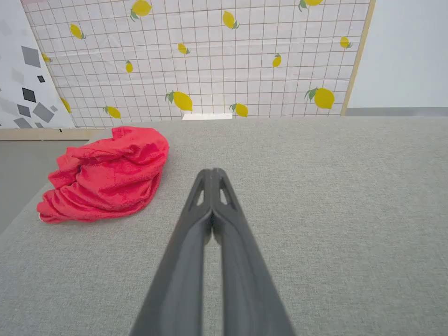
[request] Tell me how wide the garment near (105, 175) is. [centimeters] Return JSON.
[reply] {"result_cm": 10}
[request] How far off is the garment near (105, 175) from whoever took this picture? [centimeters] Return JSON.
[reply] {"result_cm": 29}
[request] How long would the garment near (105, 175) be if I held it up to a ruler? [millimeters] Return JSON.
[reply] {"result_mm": 162}
